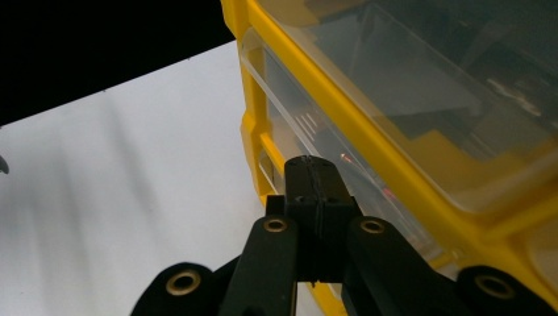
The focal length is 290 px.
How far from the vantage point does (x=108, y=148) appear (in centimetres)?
34.2

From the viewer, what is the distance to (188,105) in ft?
1.231

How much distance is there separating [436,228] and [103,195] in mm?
334

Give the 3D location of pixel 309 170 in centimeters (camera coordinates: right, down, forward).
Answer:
(1.1, 0.4, 10.2)

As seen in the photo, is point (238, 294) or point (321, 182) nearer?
point (238, 294)

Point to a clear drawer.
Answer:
[309, 121]

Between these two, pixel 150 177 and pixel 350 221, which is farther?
pixel 150 177

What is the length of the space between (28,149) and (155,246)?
0.213 meters

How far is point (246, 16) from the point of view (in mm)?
131

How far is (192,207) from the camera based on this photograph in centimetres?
30.2

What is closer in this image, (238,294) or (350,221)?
(238,294)

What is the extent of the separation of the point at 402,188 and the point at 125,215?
0.966 feet

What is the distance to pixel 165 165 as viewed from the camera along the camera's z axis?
0.328m

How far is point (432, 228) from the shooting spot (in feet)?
0.211

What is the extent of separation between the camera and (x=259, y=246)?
0.213 feet

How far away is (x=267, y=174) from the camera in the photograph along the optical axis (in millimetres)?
222

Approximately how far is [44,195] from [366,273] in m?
0.370

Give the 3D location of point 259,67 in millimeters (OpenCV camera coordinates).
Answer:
(-10, -49, 152)
